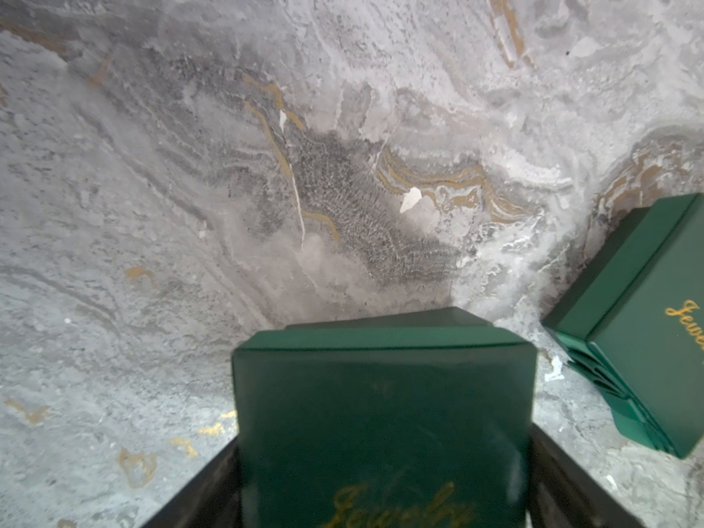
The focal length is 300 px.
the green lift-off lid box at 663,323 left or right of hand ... right
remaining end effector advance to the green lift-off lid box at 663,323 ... 4.2 centimetres
